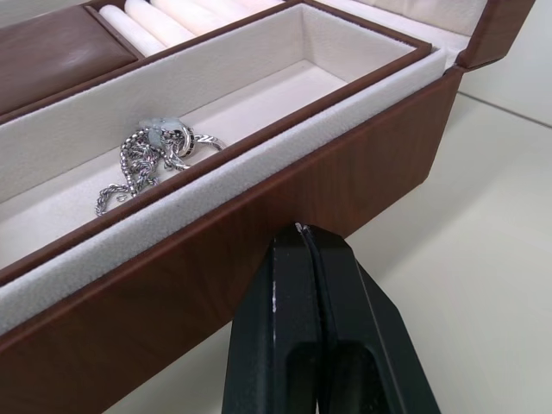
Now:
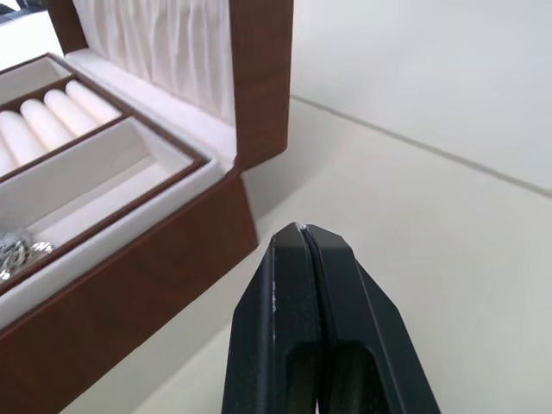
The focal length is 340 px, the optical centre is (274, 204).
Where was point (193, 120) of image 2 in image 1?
[374, 17]
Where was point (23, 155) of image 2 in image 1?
[171, 37]
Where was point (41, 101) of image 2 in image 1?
out of view
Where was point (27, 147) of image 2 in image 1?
[173, 28]
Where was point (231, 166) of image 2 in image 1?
[452, 64]
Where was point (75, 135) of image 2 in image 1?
[226, 22]
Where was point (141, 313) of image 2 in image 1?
hidden
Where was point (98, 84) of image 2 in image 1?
out of view
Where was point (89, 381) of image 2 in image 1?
hidden
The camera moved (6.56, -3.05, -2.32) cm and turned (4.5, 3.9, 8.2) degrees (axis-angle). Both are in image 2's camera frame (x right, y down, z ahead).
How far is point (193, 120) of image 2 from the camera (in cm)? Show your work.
Match in image 1: (374, 17)
Lens distortion: small
Corrected for the turn = (374, 17) rotated by (-4.5, -3.9, -8.2) degrees = (322, 43)
Parallax in x = 322 - 193 = 129 px
Pixels from centre = 322 - 274 = 48 px
Depth = (focal length * move right - pixels from centre * move ahead) / parallax = (340 * 6.56 - 48 * (-2.32)) / 129 = (2230.4 - (-111.36)) / 129 = 2341.76 / 129 = 18.2 cm
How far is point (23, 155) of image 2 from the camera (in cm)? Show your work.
Match in image 1: (171, 37)
Lens distortion: small
Corrected for the turn = (171, 37) rotated by (-4.5, -3.9, -8.2) degrees = (128, 83)
Parallax in x = 128 - 23 = 105 px
Pixels from centre = 128 - 274 = -146 px
Depth = (focal length * move right - pixels from centre * move ahead) / parallax = (340 * 6.56 - (-146) * (-2.32)) / 105 = (2230.4 - 338.72) / 105 = 1891.68 / 105 = 18.0 cm
